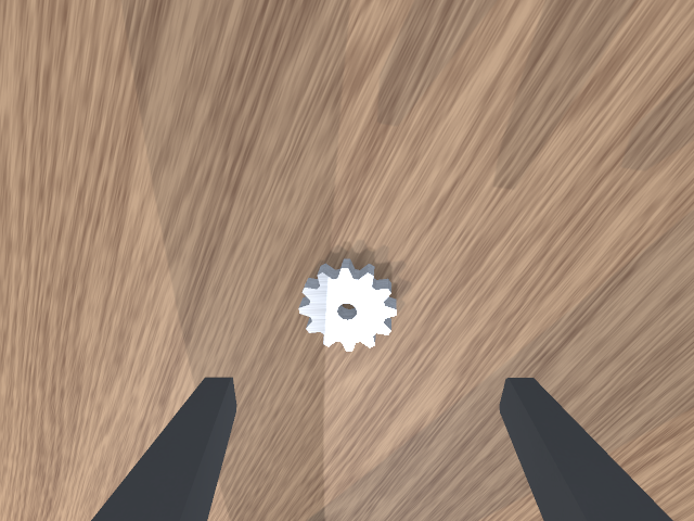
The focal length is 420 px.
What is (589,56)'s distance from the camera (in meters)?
0.143

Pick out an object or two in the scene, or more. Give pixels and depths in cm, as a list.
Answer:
- gear [355, 293]: 18.3 cm

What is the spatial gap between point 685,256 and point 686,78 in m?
0.069

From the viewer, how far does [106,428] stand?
25.2 centimetres

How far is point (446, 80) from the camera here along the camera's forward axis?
0.494ft

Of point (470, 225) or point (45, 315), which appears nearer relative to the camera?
point (470, 225)

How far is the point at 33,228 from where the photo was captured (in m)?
0.196

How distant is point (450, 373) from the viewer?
0.681 feet

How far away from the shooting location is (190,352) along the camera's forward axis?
8.62 inches

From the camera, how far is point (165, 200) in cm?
18.3

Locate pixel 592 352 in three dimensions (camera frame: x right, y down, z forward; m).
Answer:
(0.113, 0.042, 0.194)

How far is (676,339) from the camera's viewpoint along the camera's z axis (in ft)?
0.611

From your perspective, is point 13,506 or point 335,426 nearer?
point 335,426

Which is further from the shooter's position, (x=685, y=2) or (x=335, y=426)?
(x=335, y=426)

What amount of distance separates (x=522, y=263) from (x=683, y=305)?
0.234 feet

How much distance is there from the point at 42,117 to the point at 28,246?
6.5 centimetres

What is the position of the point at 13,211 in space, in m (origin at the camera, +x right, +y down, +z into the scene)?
(-0.153, -0.023, 0.193)

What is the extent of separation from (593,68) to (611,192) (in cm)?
4.6
